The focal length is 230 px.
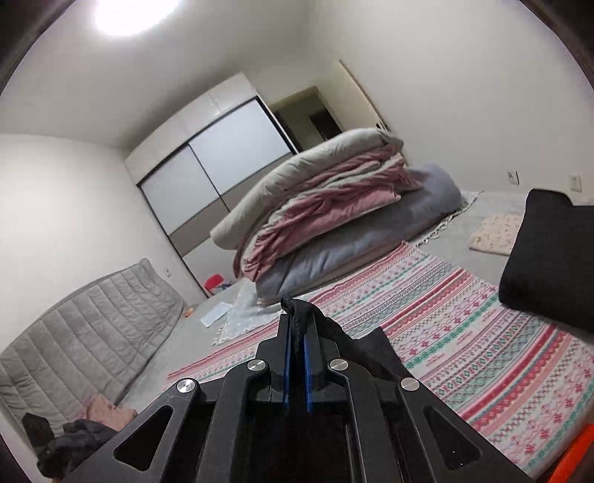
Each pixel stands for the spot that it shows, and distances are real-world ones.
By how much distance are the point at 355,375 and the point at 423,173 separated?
959 mm

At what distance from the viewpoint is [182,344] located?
3.910ft

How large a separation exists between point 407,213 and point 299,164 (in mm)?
460

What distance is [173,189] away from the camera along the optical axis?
2310 millimetres

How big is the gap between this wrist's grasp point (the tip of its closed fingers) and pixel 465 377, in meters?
0.377

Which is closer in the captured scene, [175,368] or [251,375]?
[251,375]

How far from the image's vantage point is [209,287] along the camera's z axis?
2.304 metres

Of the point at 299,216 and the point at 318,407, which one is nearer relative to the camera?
the point at 318,407

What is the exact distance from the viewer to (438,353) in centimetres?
36.6

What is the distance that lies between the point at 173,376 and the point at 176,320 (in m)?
0.906

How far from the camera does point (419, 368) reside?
365mm

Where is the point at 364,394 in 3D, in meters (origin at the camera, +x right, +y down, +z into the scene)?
(0.021, 0.044, 0.061)

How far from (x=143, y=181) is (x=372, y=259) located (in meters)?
2.814

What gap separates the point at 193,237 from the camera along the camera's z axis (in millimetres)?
2404

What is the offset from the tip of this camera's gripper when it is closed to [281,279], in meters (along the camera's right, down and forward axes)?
(-0.068, 0.062, 0.819)

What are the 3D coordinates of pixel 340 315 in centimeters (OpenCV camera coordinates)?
(13.3, 18.5, 67.7)

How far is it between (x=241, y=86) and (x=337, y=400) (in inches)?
117.80

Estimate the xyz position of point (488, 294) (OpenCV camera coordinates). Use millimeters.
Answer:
(443, 89, 386)

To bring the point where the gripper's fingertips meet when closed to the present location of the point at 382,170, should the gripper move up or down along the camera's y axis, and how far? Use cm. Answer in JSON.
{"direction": "up", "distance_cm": 35.9}

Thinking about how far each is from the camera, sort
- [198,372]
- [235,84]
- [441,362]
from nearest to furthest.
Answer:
1. [441,362]
2. [198,372]
3. [235,84]

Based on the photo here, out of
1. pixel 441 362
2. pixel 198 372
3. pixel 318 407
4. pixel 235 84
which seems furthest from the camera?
pixel 235 84

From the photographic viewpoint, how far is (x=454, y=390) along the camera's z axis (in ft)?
0.893

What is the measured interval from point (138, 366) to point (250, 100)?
273.6cm

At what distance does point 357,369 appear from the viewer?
73mm

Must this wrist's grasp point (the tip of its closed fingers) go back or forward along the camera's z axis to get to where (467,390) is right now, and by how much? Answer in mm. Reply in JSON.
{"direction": "forward", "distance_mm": 126}

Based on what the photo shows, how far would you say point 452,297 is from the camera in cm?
46.4

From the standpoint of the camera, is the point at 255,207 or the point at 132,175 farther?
the point at 132,175
